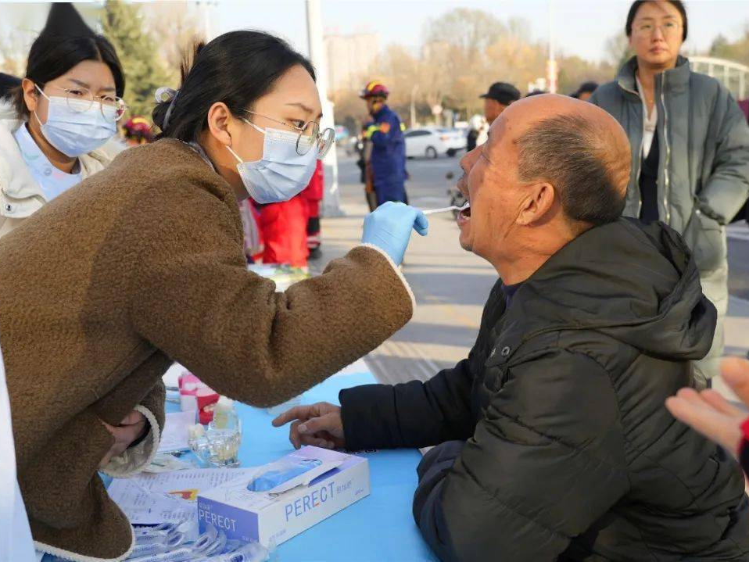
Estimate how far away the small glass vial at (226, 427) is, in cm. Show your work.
Edge pixels: (223, 396), (223, 466)
True span ≈ 16.7 cm
Span in pixels = 466 - 396 = 70 px
Focal length ≈ 780 px
Distance from the camera = focal length · true span / span in pixels = 780 · 16.7 / 70 = 186.1 cm
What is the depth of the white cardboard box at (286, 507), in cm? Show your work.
Edge pixels: (203, 530), (365, 458)
True span ≈ 33.8 cm
Span in pixels = √((365 - 203)² + (530 - 458)²) = 177 px
Distance from the camera = focal length · true span / span in pixels = 780 · 33.8 / 177 = 148.9 cm
